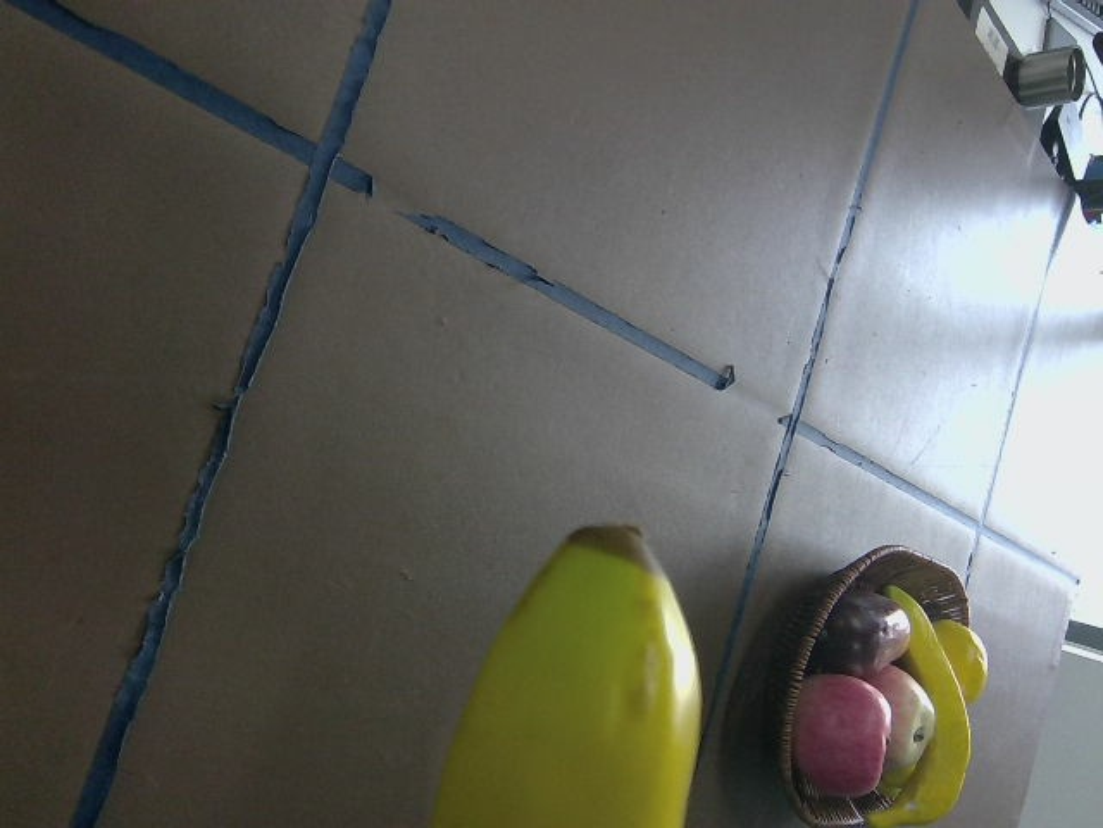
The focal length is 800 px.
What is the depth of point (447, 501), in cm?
40.2
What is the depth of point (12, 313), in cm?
27.4
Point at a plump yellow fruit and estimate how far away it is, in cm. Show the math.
Position in the image: (579, 725)
Opposite edges: (479, 677), (698, 677)
Size in pixels = 698 − 479 = 219 px
Physical size ≈ 4.4 cm
Distance from the camera = focal length × physical size / size in pixels = 800 × 4.4 / 219 = 16.1 cm
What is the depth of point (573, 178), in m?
0.429
